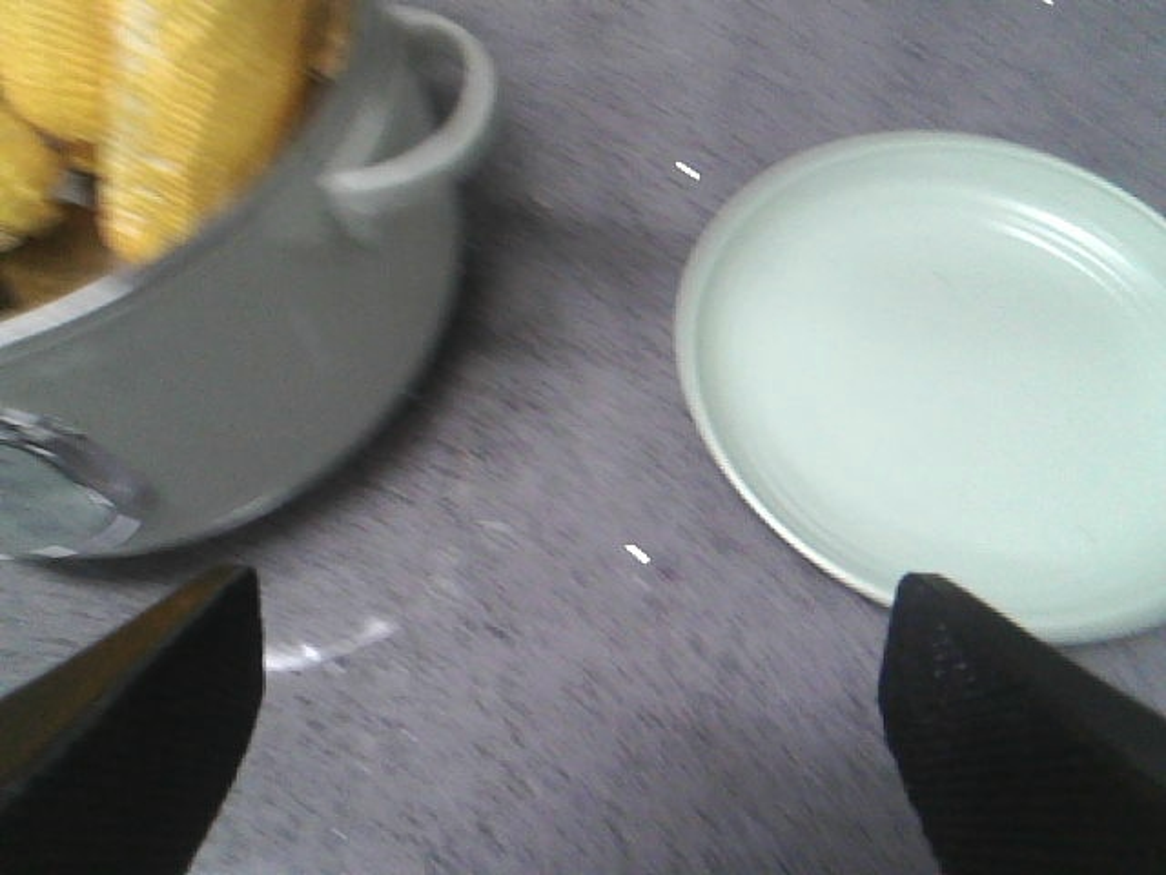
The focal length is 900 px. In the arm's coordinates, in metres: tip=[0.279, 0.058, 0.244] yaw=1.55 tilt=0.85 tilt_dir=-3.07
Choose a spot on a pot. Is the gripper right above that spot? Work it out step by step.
Pot: pixel (201, 381)
Where the gripper would land: (634, 778)
Error right in the picture: about -0.113 m
Error up in the picture: about 0.091 m
Picture right, in the arm's axes = (cos(yaw), sin(yaw)) = (cos(1.55), sin(1.55)) = (0.021, 1.000)
Picture up, in the arm's axes = (-sin(yaw), cos(yaw)) = (-1.000, 0.021)
Move = error right * picture right + error up * picture up = -0.113 * (0.021, 1.000) + 0.091 * (-1.000, 0.021) = (-0.093, -0.111) m
Goal = tip + move = (0.279, 0.058) + (-0.093, -0.111) = (0.186, -0.053) m
Distance to move = sqrt((-0.093)^2 + (-0.111)^2) = 0.145 m
Lined up (within 0.02 m)? 0.145 >= 0.02, so no
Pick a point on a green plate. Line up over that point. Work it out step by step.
Green plate: pixel (920, 318)
Where the gripper would land: (634, 778)
Error right in the picture: about 0.113 m
Error up in the picture: about 0.165 m
Picture right, in the arm's axes = (cos(yaw), sin(yaw)) = (cos(1.55), sin(1.55)) = (0.021, 1.000)
Picture up, in the arm's axes = (-sin(yaw), cos(yaw)) = (-1.000, 0.021)
Move = error right * picture right + error up * picture up = 0.113 * (0.021, 1.000) + 0.165 * (-1.000, 0.021) = (-0.163, 0.116) m
Goal = tip + move = (0.279, 0.058) + (-0.163, 0.116) = (0.116, 0.174) m
Distance to move = sqrt((-0.163)^2 + 0.116^2) = 0.200 m
Lined up to begin with (within 0.02 m)? 0.200 >= 0.02, so no
